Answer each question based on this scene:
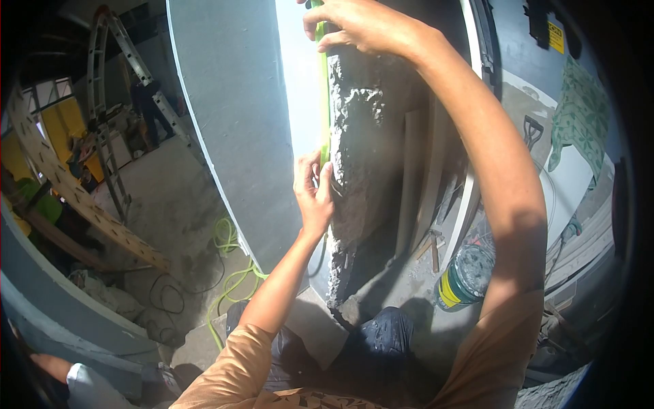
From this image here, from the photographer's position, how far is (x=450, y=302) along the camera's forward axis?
799 millimetres

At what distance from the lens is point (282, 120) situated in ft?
1.37

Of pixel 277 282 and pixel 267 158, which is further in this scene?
pixel 267 158

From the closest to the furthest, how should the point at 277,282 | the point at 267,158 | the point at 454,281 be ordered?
the point at 277,282 < the point at 267,158 < the point at 454,281

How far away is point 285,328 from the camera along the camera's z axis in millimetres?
621

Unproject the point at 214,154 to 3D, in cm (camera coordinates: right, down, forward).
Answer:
(-18.4, -11.2, 36.9)

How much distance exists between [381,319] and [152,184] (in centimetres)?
242.7

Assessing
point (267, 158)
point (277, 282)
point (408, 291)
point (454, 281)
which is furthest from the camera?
point (408, 291)

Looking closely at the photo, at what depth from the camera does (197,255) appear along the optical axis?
4.570 ft

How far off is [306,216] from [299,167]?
3.68 inches

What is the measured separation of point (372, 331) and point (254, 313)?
1.417ft

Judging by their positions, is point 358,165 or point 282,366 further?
point 282,366

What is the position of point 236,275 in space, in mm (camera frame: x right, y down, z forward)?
(-461, 416, 1254)

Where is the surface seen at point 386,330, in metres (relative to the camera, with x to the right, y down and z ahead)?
(0.256, 0.390, 0.573)

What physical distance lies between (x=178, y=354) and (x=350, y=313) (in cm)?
99.8

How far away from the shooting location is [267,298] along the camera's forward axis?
39.8 cm

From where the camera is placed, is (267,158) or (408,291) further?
(408,291)

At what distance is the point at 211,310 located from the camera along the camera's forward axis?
1066mm

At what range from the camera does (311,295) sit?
1.02m

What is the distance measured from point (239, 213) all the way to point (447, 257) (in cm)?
110.7

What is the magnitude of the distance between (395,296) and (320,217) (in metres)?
0.90

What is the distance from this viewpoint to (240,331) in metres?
0.36

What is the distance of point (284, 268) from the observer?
40.5cm
